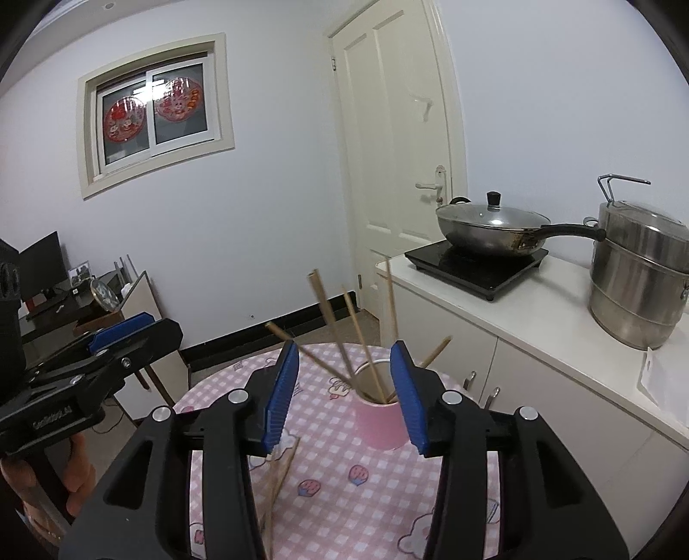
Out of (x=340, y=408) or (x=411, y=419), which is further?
(x=340, y=408)

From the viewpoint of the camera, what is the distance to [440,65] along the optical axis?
725 millimetres

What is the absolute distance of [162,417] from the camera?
0.061 m

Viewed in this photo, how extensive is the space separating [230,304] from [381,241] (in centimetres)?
102.6

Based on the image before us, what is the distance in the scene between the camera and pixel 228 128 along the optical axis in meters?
1.267

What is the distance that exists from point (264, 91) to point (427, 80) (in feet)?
3.264

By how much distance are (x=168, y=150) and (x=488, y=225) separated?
1664 millimetres

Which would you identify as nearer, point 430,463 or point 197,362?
point 430,463

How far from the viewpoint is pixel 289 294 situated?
1.790m

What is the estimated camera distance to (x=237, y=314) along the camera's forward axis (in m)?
1.661

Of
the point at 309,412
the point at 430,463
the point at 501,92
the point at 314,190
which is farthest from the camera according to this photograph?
the point at 314,190

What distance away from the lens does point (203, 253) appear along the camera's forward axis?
1441mm

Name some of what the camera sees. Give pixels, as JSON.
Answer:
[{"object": "monitor", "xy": [43, 267]}]

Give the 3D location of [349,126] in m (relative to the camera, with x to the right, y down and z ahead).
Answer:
(0.035, -0.934, 1.419)

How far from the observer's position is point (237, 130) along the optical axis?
4.252 ft

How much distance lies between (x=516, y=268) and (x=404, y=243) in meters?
0.860

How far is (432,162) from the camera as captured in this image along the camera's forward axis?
0.997 metres

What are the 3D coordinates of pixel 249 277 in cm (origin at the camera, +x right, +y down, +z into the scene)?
(-59.4, -2.4, 162.6)
